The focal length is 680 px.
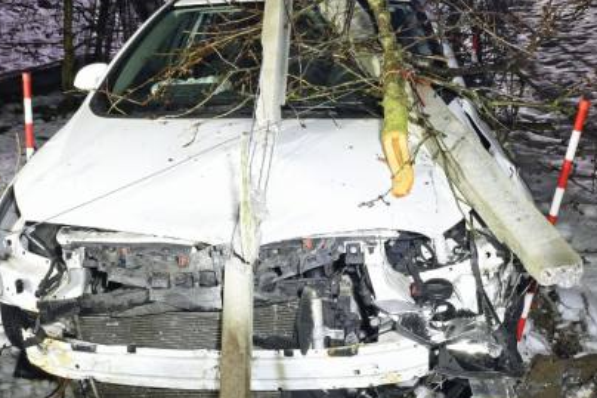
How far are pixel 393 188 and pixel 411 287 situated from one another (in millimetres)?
405

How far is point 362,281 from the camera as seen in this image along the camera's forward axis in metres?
2.79

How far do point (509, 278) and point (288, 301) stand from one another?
93 cm

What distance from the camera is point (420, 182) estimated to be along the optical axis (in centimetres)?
290

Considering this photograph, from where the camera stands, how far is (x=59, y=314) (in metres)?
2.76

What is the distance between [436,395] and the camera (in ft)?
9.71

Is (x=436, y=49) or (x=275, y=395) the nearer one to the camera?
(x=275, y=395)

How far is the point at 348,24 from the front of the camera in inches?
114

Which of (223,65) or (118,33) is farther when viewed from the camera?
(118,33)

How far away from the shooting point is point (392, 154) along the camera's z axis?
2.79 metres

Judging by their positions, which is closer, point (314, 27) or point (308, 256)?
point (308, 256)

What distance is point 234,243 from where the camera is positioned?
2401 millimetres

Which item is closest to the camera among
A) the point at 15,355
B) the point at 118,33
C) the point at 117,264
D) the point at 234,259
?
the point at 234,259

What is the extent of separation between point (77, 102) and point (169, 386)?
6.07 metres

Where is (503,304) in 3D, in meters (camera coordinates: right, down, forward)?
(0.84, 0.43, 2.83)

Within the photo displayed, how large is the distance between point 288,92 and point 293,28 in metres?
0.38

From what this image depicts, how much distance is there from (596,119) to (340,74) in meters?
4.94

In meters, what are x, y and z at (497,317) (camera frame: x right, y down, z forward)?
(0.78, 0.47, 2.71)

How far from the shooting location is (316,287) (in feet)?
9.13

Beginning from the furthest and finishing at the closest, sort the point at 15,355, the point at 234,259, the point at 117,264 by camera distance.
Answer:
the point at 15,355, the point at 117,264, the point at 234,259

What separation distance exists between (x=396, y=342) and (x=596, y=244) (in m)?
2.66

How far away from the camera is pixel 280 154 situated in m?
3.01

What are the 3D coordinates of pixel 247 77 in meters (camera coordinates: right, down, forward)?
(-0.26, -0.61, 3.39)
